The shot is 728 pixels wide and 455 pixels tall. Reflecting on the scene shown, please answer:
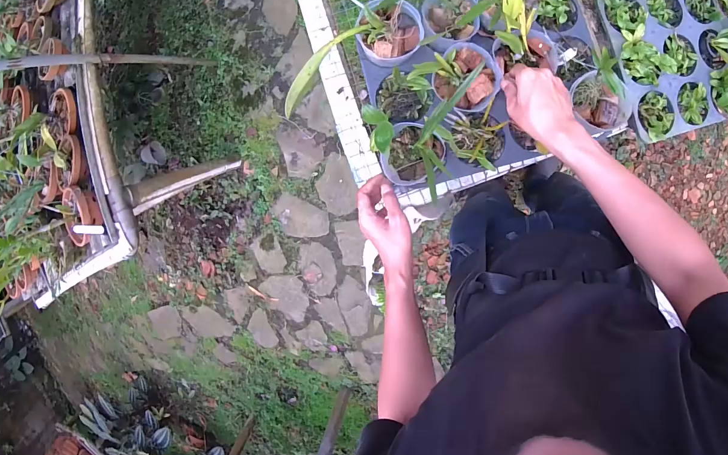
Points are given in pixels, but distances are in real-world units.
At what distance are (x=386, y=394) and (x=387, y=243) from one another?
21.1cm

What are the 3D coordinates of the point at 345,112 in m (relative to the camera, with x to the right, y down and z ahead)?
(-0.039, -0.205, 0.652)

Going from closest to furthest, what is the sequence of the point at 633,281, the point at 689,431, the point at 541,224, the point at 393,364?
the point at 689,431, the point at 633,281, the point at 393,364, the point at 541,224

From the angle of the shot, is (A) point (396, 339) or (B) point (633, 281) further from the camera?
(A) point (396, 339)

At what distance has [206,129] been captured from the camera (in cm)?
142.1

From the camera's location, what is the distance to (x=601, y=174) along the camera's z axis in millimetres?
345

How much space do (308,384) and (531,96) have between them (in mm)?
1681

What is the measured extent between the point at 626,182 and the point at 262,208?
1.334 m

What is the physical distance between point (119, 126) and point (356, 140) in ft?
4.295

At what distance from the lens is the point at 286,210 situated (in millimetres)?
1440

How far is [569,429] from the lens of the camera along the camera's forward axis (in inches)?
7.17

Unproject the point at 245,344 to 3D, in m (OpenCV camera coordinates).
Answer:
(-0.602, 0.567, 1.696)

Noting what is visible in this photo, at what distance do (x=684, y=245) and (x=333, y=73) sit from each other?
611 mm

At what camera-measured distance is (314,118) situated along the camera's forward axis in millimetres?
1299

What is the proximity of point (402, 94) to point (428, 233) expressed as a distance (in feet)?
2.778

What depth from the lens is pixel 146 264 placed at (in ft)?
5.626

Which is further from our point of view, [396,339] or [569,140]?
[396,339]

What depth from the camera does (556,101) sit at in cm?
38.5

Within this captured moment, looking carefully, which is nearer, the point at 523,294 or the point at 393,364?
the point at 523,294

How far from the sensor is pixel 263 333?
65.34 inches

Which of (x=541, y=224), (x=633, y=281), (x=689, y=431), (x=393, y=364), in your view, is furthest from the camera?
(x=541, y=224)

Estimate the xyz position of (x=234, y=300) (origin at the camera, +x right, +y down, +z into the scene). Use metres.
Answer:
(-0.609, 0.335, 1.623)

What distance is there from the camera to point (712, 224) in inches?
42.81
